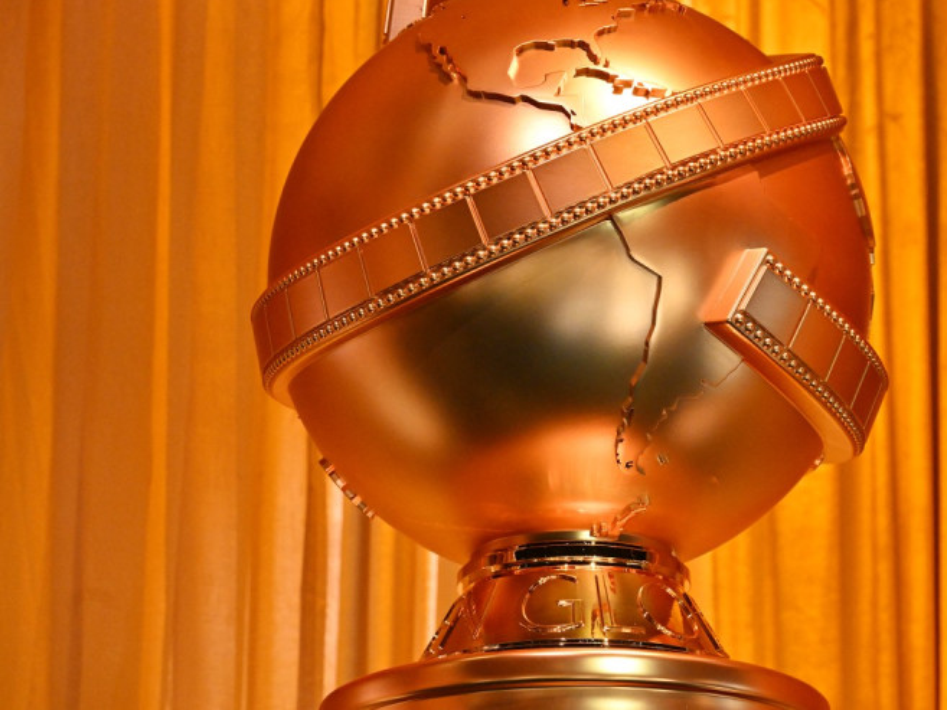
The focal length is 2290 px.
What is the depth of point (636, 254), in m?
2.814
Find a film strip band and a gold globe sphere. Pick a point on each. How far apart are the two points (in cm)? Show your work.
Film strip band: at (542, 203), depth: about 281.0 cm
Gold globe sphere: at (572, 272), depth: about 281.2 cm
Gap in the image plane: about 9.3 cm
Depth gap = 281.2 - 281.0 = 0.2 cm
Total distance = sqrt(gap in the image plane^2 + depth gap^2) = sqrt(9.3^2 + 0.2^2) = 9.3 cm
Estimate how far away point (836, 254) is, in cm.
298.8
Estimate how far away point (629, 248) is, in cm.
281.5
